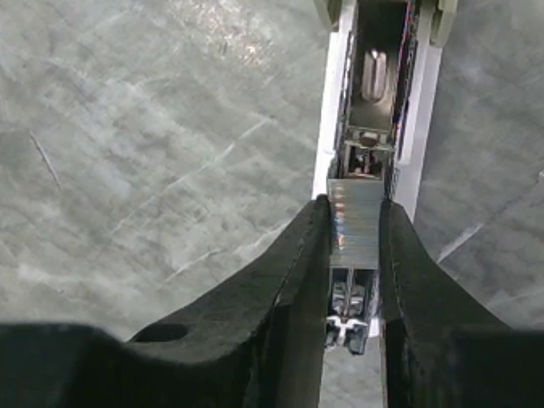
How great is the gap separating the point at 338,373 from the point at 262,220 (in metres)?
0.058

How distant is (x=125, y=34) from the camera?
0.613 feet

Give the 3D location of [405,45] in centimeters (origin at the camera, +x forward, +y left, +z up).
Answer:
(13.3, -2.9, 3.4)

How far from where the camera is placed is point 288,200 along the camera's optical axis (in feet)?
0.636

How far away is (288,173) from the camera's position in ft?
0.626

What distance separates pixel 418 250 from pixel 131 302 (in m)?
0.133

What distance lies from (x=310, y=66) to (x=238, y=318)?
108 mm

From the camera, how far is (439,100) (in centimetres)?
17.2

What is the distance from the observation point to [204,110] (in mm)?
190

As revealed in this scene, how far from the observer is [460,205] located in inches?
7.16

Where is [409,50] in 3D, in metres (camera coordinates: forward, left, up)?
(0.136, -0.030, 0.034)

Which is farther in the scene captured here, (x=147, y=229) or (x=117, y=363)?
(x=147, y=229)

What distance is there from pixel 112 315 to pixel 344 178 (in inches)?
4.26

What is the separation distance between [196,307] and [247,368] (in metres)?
0.031

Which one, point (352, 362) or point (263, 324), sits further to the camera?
point (352, 362)

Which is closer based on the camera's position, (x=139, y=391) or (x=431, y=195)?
(x=139, y=391)

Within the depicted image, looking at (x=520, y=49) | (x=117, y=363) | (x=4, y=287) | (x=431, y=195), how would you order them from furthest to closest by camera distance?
(x=4, y=287) > (x=431, y=195) > (x=520, y=49) > (x=117, y=363)

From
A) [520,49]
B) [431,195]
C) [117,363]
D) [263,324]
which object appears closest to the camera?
[117,363]

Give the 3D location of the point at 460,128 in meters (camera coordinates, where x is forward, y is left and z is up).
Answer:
(0.173, -0.053, 0.021)

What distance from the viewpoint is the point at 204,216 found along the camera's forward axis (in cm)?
20.3

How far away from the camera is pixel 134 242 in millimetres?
211

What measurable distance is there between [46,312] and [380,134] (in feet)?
0.453

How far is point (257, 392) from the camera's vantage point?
2.54 inches
